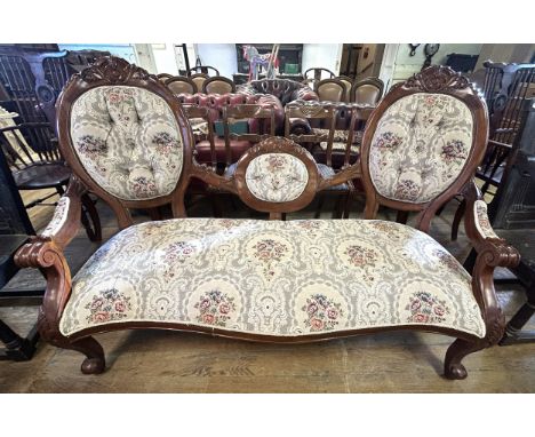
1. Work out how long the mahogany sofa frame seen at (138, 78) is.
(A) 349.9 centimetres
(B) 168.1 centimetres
B
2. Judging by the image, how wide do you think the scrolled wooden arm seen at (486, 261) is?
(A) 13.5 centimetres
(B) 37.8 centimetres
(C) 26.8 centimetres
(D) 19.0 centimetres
A
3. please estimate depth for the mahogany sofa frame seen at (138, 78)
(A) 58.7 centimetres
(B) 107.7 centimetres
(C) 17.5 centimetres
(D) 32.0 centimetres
B
